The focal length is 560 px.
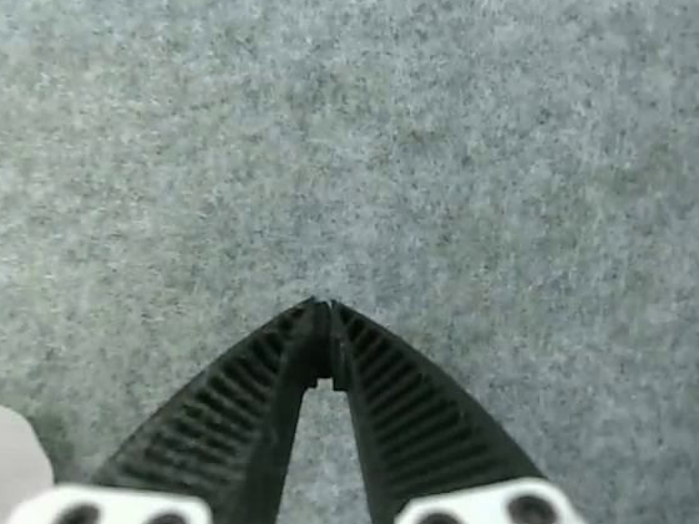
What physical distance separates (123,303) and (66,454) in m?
0.046

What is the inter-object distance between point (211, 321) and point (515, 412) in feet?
0.284

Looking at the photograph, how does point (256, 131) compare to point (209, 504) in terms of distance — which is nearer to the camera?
point (209, 504)

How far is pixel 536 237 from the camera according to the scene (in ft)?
0.503

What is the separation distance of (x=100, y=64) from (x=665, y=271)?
0.543 ft

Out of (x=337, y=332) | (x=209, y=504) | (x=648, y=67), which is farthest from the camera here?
(x=648, y=67)

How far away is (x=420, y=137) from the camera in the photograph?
15.4 cm

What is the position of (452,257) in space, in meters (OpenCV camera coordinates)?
(0.028, -0.001, 0.154)

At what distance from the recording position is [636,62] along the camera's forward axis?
0.152 m

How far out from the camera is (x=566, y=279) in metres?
0.153

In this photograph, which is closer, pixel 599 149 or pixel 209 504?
pixel 209 504

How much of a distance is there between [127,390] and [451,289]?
9.5 centimetres

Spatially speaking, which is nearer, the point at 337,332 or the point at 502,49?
the point at 337,332

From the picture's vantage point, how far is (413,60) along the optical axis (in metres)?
0.154

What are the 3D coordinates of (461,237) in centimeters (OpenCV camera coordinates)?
(3.0, -0.7, 15.4)

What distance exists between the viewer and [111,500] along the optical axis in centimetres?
7.6

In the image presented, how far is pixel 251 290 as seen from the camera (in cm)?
15.7

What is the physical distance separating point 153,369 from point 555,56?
0.458 feet

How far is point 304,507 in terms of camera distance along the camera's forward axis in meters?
0.157

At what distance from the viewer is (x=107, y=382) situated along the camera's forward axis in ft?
0.523

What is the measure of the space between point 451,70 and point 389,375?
9.0 centimetres

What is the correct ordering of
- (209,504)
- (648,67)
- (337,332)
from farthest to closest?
1. (648,67)
2. (337,332)
3. (209,504)

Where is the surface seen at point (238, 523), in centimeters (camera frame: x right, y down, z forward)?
(-1.6, 3.8, 8.2)
